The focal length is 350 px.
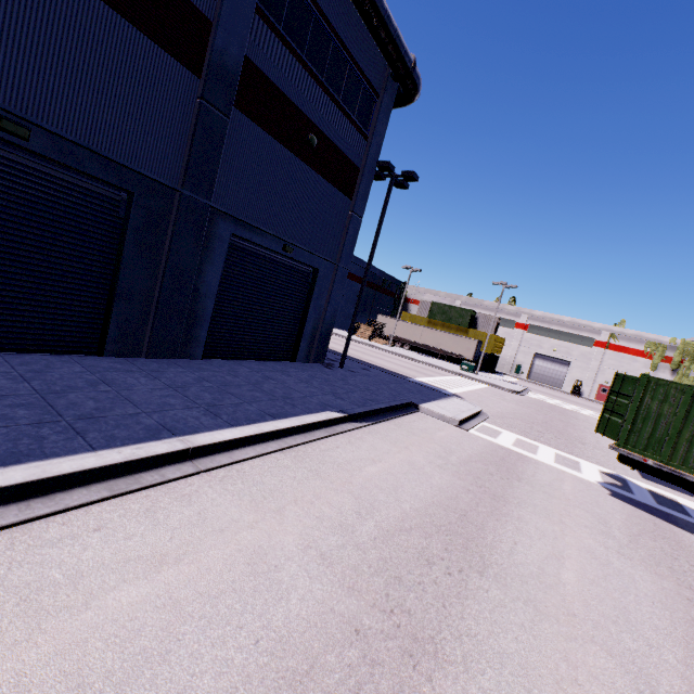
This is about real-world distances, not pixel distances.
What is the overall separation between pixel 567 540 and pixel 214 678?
6.75m

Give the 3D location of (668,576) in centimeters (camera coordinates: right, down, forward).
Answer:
(598, 426, 645)

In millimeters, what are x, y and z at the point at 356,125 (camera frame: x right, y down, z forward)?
(400, -9631, 15070)

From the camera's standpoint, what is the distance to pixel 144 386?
799 cm

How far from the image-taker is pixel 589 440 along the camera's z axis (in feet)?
59.2

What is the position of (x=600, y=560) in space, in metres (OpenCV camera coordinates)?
(4.64, 3.91, 6.36)

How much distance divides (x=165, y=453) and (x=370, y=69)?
16.9 meters

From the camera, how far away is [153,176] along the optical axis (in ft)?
29.4

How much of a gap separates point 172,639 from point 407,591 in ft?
8.73

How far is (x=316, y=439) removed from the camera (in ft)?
27.0

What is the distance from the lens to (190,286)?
10688mm

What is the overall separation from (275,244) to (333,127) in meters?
5.46

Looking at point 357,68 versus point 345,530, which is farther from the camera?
point 357,68

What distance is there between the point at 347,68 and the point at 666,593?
59.4 feet

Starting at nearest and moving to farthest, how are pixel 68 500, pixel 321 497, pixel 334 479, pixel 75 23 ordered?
pixel 68 500, pixel 321 497, pixel 334 479, pixel 75 23

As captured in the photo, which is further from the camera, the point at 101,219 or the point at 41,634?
the point at 101,219

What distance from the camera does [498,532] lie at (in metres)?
6.33

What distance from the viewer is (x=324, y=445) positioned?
26.7ft

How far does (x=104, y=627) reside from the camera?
298 centimetres

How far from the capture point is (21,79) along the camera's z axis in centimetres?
684

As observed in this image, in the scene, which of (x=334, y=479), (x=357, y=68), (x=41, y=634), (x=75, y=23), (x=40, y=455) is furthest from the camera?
(x=357, y=68)

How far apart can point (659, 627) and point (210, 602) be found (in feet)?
20.3

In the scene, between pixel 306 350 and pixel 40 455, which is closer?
pixel 40 455
